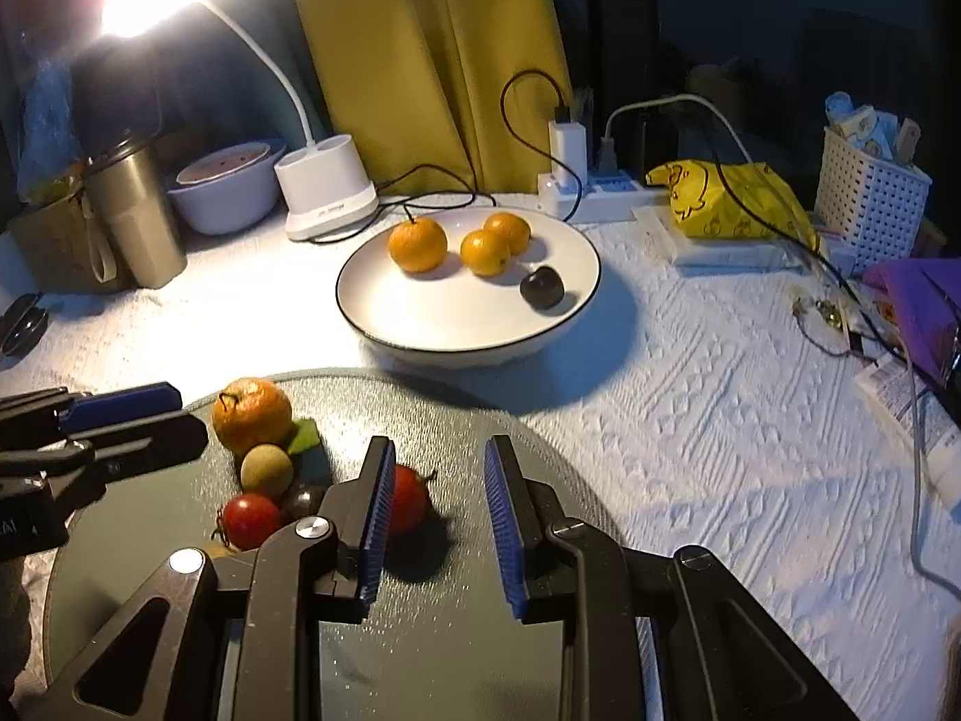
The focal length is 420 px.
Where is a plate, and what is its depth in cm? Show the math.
Location: (446, 316)
Endpoints: (336, 298), (600, 276)
Size in the image = √((600 − 336)² + (298 − 276)²) = 265 px
Physical size ≈ 17.0 cm
Depth = focal length × physical size ÷ size in the image = 420 × 17.0 ÷ 265 = 26.9 cm
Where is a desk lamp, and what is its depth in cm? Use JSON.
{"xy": [339, 183], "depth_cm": 42.3}
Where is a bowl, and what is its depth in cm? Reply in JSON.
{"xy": [229, 189], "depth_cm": 38.7}
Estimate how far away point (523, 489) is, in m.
0.095
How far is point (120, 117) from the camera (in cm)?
37.7
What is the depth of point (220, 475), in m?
0.203
